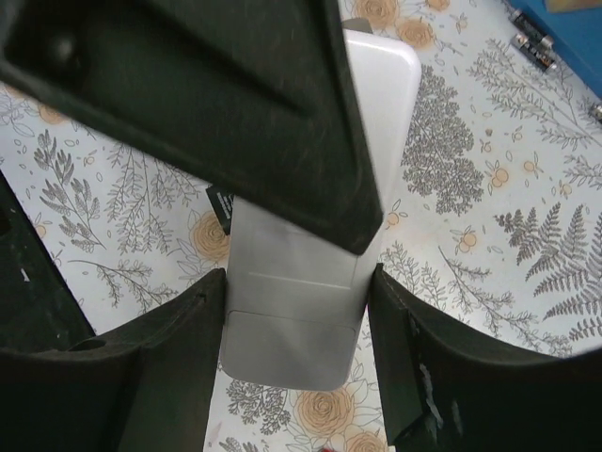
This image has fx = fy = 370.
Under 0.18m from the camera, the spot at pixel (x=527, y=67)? no
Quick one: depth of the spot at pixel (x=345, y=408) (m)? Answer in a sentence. The estimated depth of the spot at pixel (x=345, y=408) from the camera is 0.260m.
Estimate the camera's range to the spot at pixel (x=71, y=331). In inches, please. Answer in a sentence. The spot at pixel (x=71, y=331) appears at a camera distance of 10.7in.
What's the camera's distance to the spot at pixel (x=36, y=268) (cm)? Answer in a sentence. Seen from the camera, the spot at pixel (x=36, y=268) lies at a depth of 28.0cm.
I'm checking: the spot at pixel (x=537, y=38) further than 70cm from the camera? no
